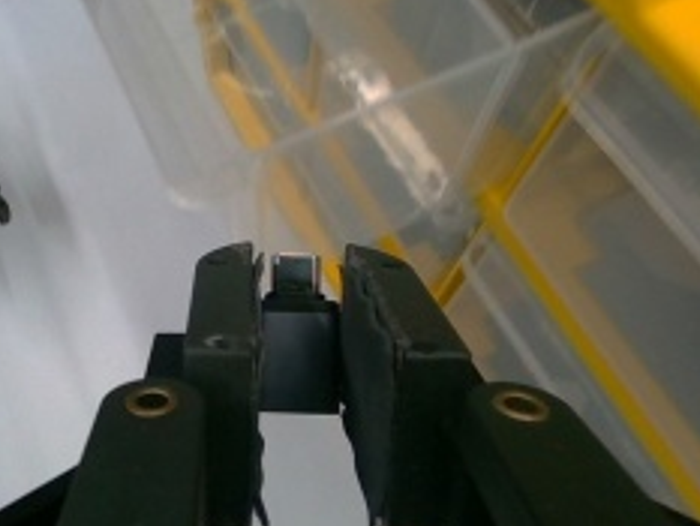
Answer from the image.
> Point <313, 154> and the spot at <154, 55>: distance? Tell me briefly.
About 4cm apart.
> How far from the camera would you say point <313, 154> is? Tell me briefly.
Depth: 14cm.
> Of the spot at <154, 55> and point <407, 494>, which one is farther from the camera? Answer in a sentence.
The farther one is the spot at <154, 55>.
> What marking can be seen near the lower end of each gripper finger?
Each one has a round, brass-coloured ring around a dark hole.
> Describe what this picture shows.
A black two-finger gripper holds a small black object with a metal tip, with a clear compartmented container with yellow parts blurred behind it on a pale surface.
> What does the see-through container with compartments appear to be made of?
Clear plastic
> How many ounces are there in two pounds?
There are 32 ounces in two pounds.
